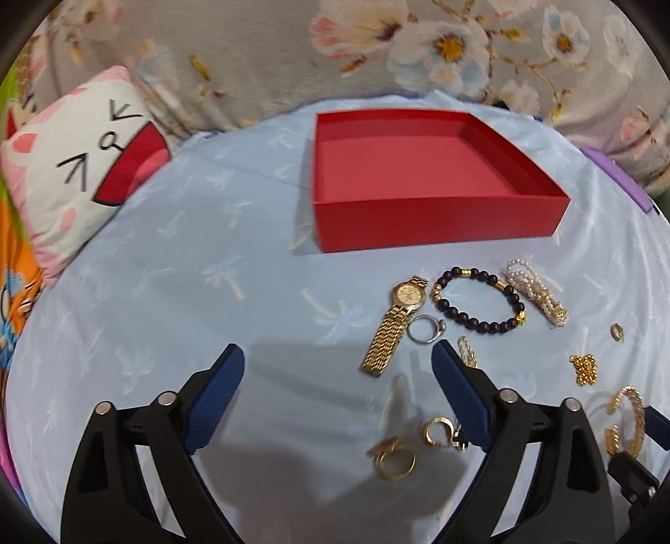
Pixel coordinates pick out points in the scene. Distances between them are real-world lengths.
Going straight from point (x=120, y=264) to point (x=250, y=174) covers 20.2 centimeters.
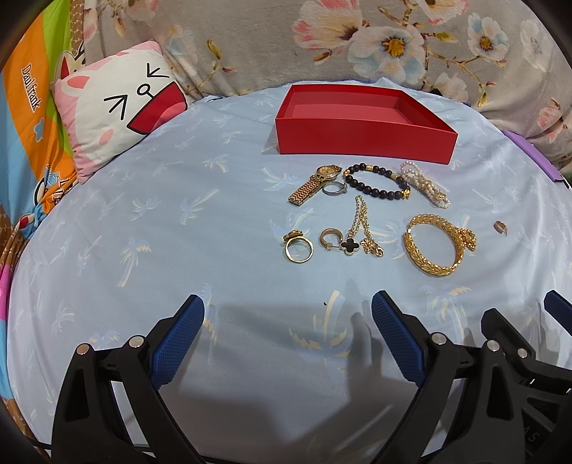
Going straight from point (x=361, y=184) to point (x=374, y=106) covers 31.7 centimeters.
